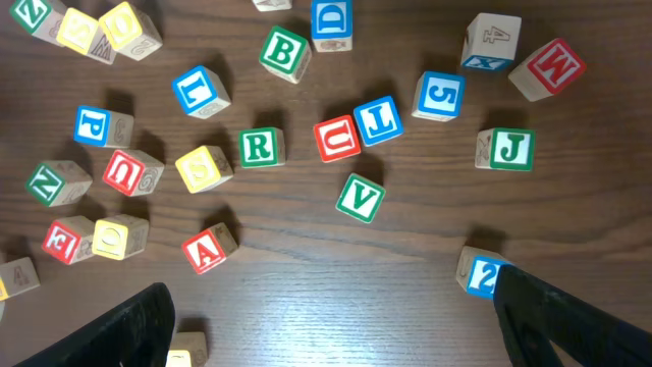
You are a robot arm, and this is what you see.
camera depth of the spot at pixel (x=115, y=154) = 274 mm
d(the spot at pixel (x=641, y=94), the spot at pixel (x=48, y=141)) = 514 mm
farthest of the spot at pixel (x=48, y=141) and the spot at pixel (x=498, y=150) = The spot at pixel (x=48, y=141)
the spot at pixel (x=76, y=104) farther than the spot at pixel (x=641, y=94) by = 51 mm
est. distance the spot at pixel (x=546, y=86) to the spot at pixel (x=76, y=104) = 397 mm
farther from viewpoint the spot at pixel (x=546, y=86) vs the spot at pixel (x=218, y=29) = The spot at pixel (x=218, y=29)
